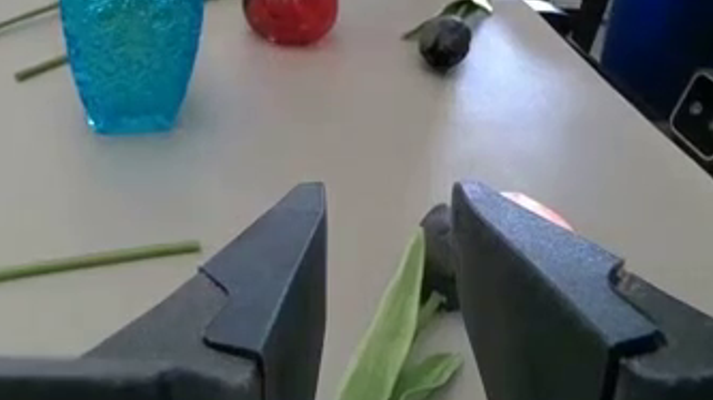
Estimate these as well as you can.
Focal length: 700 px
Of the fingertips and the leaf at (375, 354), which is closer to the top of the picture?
The fingertips.
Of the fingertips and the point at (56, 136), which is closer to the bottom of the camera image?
The fingertips.
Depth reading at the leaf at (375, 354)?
246 millimeters.
